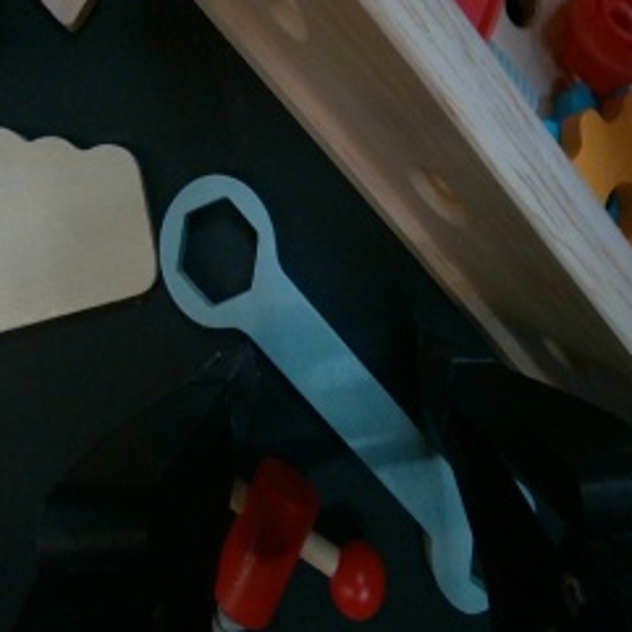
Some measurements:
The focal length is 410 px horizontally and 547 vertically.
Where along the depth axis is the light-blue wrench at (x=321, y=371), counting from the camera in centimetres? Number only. 14.3
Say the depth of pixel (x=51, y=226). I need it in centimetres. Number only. 12.8
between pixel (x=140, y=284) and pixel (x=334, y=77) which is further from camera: pixel (x=140, y=284)
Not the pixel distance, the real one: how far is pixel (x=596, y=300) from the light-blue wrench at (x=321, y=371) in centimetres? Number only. 8.3
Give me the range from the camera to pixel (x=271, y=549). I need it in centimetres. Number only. 13.1
